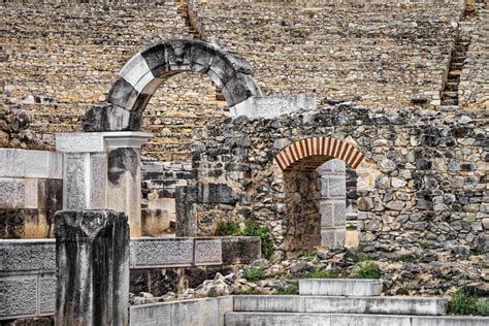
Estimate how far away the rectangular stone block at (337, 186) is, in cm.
2337.5
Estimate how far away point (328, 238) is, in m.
23.45
